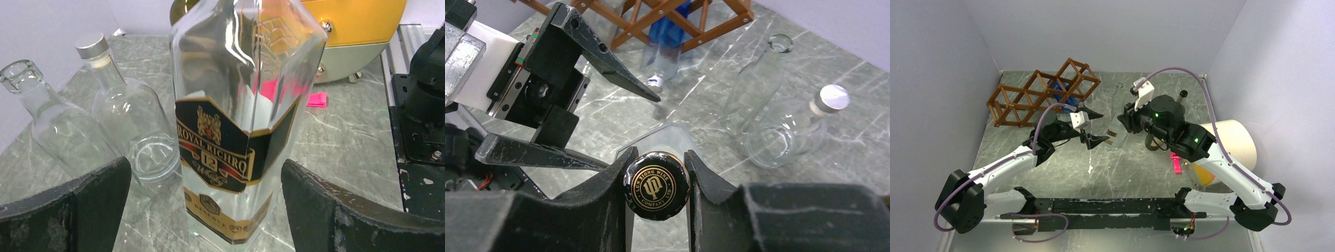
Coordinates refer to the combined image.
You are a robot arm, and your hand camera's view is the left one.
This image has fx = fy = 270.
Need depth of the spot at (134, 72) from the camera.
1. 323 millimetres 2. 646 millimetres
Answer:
2. 646 millimetres
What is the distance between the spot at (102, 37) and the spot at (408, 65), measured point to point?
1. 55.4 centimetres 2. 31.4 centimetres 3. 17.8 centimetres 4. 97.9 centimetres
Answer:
1. 55.4 centimetres
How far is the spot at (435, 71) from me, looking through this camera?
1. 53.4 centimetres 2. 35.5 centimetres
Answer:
2. 35.5 centimetres
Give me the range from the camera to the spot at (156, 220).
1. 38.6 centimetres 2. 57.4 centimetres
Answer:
1. 38.6 centimetres
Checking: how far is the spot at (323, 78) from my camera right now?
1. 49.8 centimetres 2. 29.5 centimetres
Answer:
1. 49.8 centimetres
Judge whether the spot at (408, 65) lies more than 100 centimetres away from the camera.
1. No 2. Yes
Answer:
1. No
